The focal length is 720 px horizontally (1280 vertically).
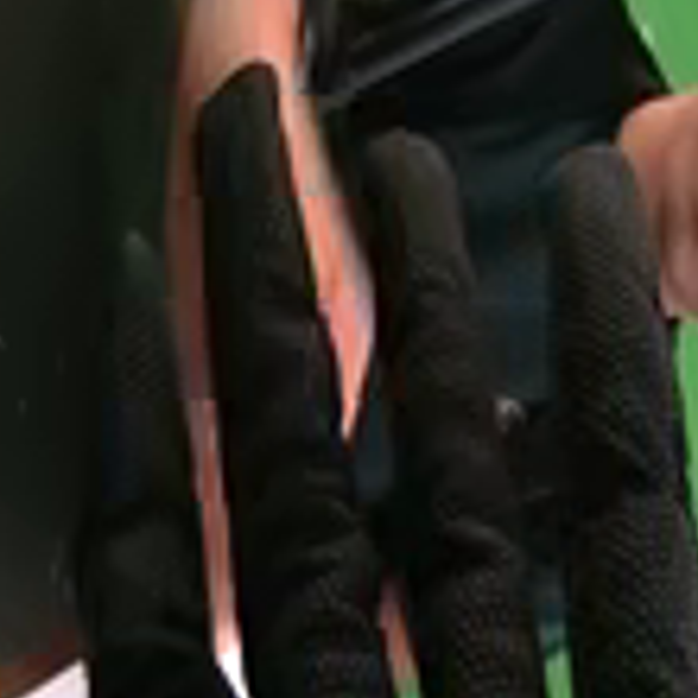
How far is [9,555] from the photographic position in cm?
23.0

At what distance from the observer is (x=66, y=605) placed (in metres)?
0.252

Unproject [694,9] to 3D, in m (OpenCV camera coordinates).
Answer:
(0.669, -0.370, 1.340)

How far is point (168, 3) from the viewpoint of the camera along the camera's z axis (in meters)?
0.412

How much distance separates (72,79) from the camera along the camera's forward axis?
0.305 m

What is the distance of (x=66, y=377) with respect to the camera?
271mm

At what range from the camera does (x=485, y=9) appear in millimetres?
531

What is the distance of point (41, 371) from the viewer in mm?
259

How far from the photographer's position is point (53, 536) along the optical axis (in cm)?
25.1

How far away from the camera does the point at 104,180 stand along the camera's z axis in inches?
12.51
